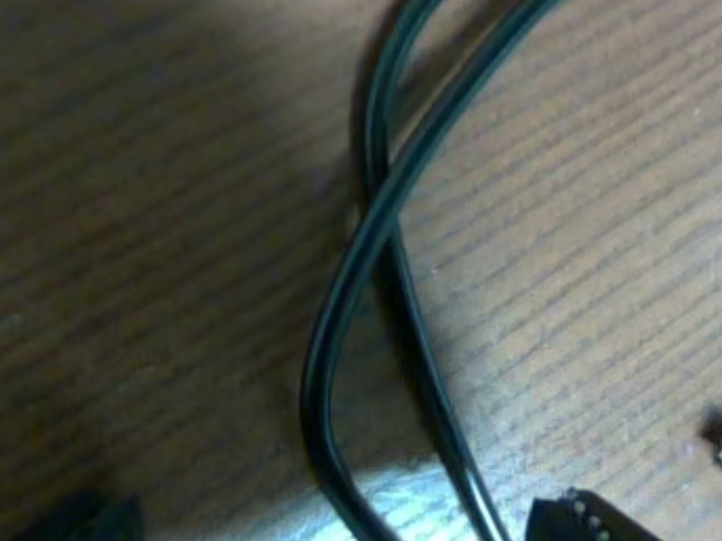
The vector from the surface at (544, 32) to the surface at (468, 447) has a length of 2.7 inches.
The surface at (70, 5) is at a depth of 3.5 inches.
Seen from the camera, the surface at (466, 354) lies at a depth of 4.4 inches.
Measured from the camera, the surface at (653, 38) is 4.7 inches away.
